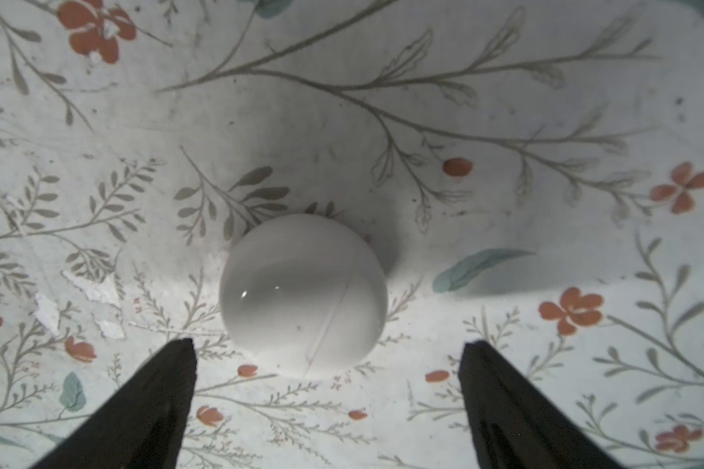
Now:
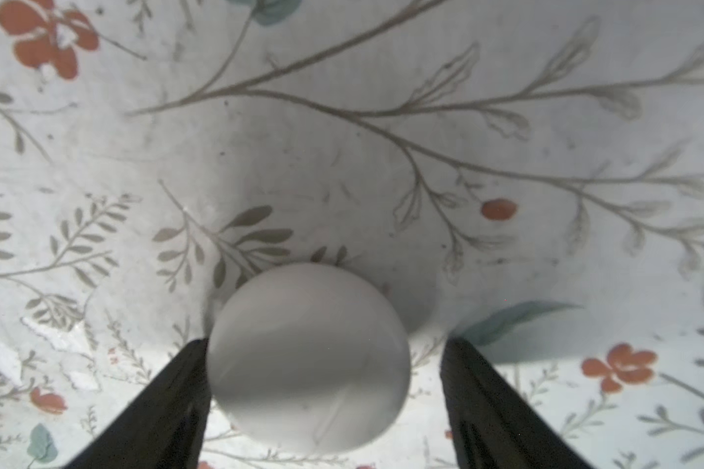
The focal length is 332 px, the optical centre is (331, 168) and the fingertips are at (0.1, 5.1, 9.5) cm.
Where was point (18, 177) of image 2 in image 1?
[66, 146]
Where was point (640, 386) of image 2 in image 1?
[592, 328]
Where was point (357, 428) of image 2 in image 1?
[343, 347]
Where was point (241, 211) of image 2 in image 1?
[247, 171]
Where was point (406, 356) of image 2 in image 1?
[383, 291]
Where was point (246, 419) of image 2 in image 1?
[249, 342]
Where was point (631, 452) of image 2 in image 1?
[591, 394]
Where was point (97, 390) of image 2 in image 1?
[123, 338]
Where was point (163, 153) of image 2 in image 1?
[184, 123]
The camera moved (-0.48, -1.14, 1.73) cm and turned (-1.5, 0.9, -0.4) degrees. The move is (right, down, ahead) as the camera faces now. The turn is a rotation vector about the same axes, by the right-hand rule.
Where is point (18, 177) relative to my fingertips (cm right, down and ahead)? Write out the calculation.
Match in image 1: (66, 146)
Lens distortion: small
Without the rotation = (66, 146) rotated by (1.5, -0.9, 0.4) degrees = (57, 135)
Shift in y = 135 − 177 = -42 px
Pixels from centre = 135 − 168 = -33 px
Depth = (focal length × move down − pixels from centre × move ahead) ÷ shift = (332 × (-1.14) − (-33) × 1.73) ÷ (-42) = (-378.48 − (-57.09)) ÷ (-42) = -321.39 ÷ (-42) = 7.7 cm
Right of the camera = (x − centre x) × depth ÷ focal length = (18 − 331) × 7.7 ÷ 332 = -7.3 cm
Down from the camera = (y − centre y) × depth ÷ focal length = (177 − 168) × 7.7 ÷ 332 = 0.2 cm
Offset = (right, down, depth) − fingertips = (-7.3, 0.2, 7.7) − (0.1, 5.1, 9.5) = (-7.4, -4.9, -1.8) cm
Would closing now pinch that exact spot? no
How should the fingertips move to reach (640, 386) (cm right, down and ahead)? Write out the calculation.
Match in image 1: (592, 328)
Lens distortion: small
Without the rotation = (592, 328) rotated by (1.5, -0.9, 0.4) degrees = (580, 317)
Shift in y = 317 − 386 = -69 px
Pixels from centre = 317 − 168 = 149 px
Depth = (focal length × move down − pixels from centre × move ahead) ÷ shift = (332 × (-1.14) − 149 × 1.73) ÷ (-69) = (-378.48 − 257.77) ÷ (-69) = -636.25 ÷ (-69) = 9.2 cm
Right of the camera ≈ 8.6 cm
Down from the camera ≈ 5.7 cm
Offset = (right, down, depth) − fingertips = (8.6, 5.7, 9.2) − (0.1, 5.1, 9.5) = (8.5, 0.6, -0.3) cm
Would closing now pinch that exact spot? no
